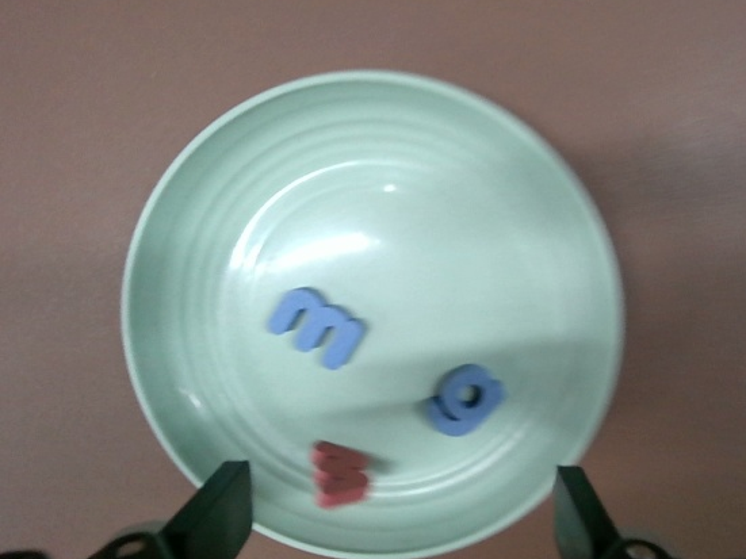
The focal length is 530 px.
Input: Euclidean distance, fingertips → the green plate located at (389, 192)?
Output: 12.0 centimeters
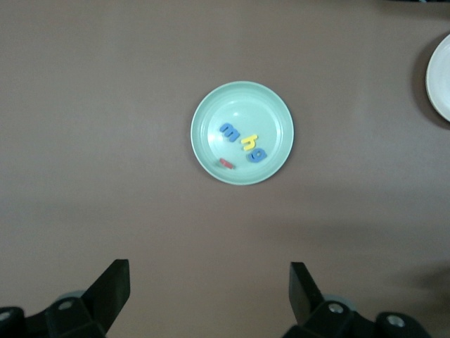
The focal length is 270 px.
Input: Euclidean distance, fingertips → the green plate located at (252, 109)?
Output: 43.1 centimeters
